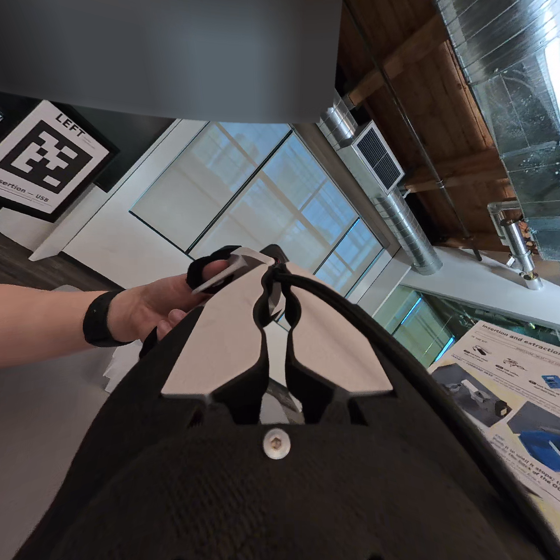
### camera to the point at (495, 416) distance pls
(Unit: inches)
15.5 in

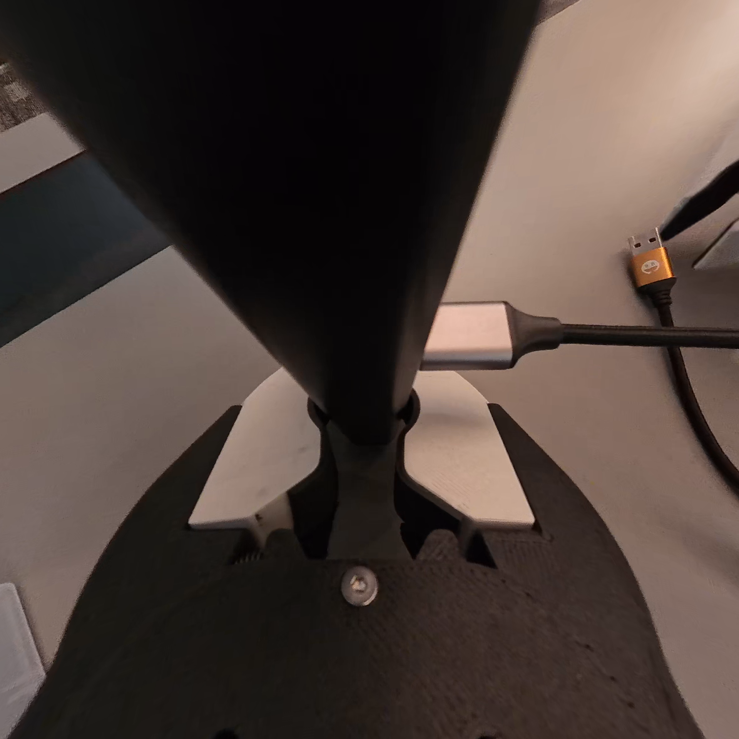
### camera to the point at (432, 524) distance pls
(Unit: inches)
2.7 in

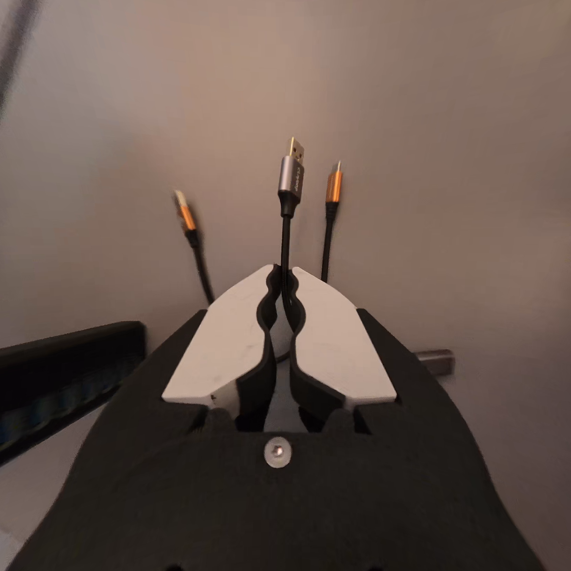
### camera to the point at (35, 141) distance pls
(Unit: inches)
8.0 in

